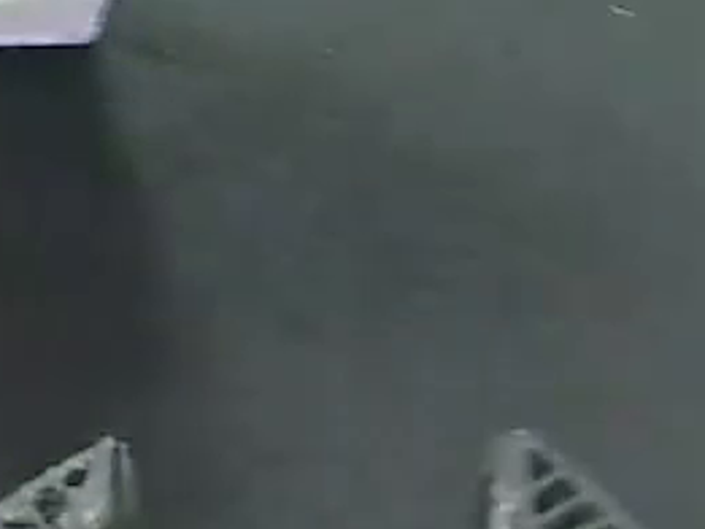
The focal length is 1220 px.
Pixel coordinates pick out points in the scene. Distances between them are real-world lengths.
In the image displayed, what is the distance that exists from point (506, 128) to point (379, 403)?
0.292 feet

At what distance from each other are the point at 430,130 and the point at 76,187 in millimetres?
95

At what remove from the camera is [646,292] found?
323 millimetres

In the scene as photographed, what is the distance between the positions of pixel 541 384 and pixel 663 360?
34mm

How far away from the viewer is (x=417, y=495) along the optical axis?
0.28 m

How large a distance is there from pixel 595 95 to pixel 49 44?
14.9 centimetres

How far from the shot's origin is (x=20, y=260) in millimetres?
286

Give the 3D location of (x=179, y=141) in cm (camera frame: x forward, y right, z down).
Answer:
(31.0, -4.4, -3.1)

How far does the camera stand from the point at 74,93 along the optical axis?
0.31 m

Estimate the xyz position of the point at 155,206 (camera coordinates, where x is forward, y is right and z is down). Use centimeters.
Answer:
(30.1, -4.9, -1.4)

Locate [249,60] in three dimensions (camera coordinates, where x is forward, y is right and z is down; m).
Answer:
(0.326, -0.027, -0.054)

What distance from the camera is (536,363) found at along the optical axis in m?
0.31

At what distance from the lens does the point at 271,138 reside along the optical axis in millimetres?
317

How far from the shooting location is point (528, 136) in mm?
336

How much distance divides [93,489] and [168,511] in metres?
0.16

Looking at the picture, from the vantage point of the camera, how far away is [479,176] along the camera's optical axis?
0.33 metres

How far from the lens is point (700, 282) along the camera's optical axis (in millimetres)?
328
